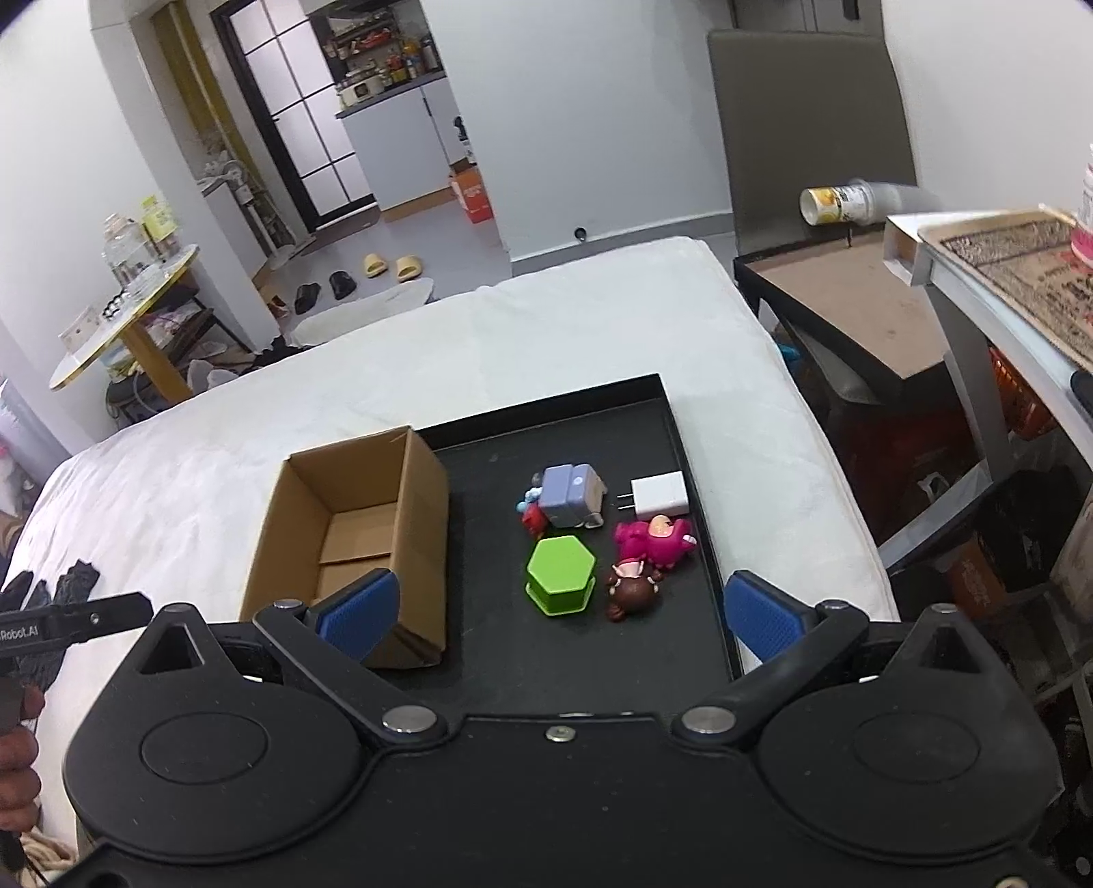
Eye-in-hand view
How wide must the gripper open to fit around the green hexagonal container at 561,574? 0.052 meters.
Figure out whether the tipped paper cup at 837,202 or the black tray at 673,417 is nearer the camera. The black tray.
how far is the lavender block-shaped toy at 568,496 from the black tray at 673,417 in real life 0.132 meters.
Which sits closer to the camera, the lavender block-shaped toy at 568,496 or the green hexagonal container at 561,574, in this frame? The green hexagonal container.
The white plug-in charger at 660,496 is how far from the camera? 0.435 meters.
